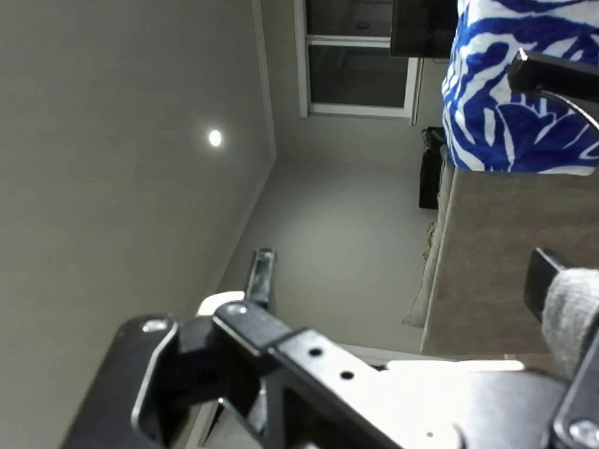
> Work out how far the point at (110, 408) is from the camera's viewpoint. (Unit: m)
0.084m.
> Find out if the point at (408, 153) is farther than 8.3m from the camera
No.
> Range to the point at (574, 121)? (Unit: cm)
118.5cm.
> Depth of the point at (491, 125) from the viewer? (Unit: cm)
125.3cm.
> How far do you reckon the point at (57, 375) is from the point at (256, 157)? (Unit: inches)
113.3in.
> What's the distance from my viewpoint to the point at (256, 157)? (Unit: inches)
182.9in.
